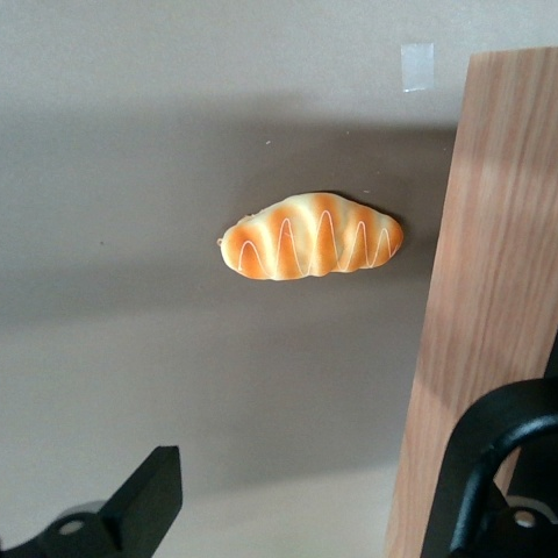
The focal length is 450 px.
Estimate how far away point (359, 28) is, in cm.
30.2
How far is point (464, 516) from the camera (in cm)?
11.7
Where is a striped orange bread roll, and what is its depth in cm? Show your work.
Location: (319, 233)
Endpoints: (221, 248), (396, 222)
Span in the image = √((396 - 221)² + (248 - 222)²) = 177 px
Physical span ≈ 13.2 cm
Distance from the camera = focal length · physical span / span in the image = 450 · 13.2 / 177 = 33.6 cm
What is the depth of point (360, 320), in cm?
39.6
